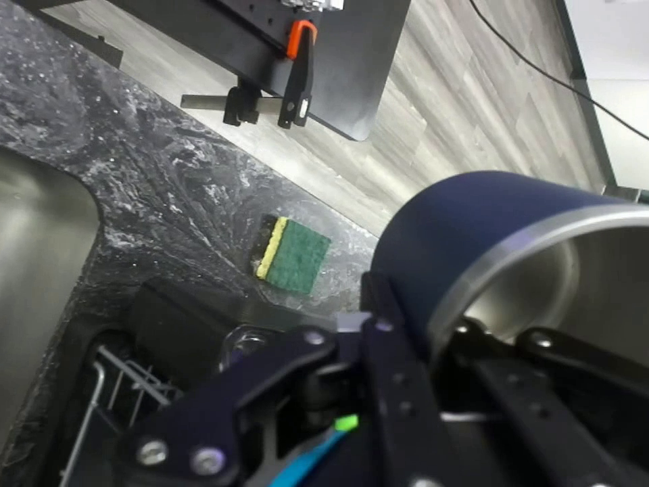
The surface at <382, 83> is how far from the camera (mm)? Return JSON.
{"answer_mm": 663}
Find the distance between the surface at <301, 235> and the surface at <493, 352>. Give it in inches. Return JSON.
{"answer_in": 17.1}
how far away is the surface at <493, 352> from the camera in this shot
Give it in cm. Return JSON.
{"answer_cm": 11.4}
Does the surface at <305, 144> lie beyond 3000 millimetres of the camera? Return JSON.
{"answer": false}
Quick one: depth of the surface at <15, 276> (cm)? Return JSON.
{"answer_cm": 45.6}
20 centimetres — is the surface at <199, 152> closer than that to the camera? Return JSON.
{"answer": false}
